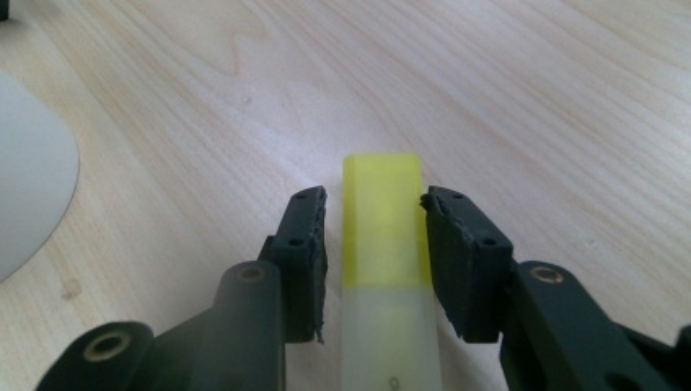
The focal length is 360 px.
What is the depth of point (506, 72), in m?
0.142
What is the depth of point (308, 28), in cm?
15.4
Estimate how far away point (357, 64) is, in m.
0.145
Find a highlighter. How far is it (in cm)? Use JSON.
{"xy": [383, 245], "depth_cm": 8.7}
